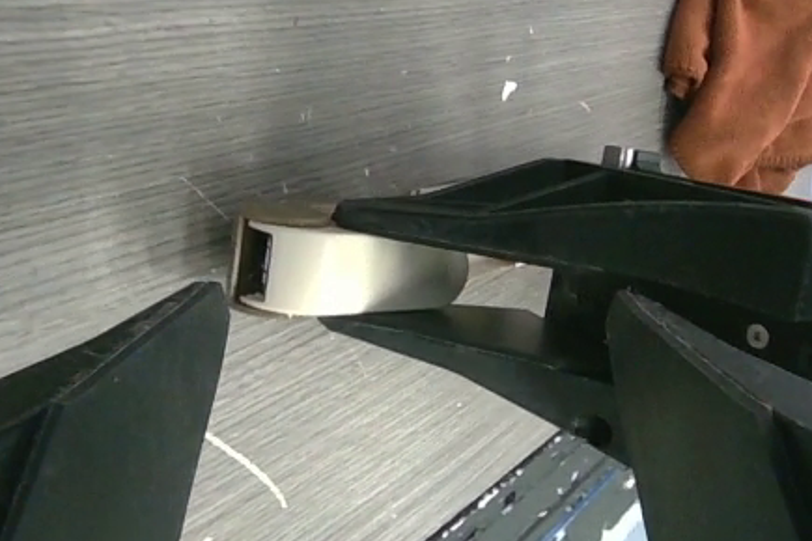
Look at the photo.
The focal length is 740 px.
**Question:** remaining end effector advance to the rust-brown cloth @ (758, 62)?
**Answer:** Still 243mm.

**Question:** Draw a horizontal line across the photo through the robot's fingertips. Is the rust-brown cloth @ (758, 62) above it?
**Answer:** Yes.

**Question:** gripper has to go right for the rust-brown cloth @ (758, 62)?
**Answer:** Yes.

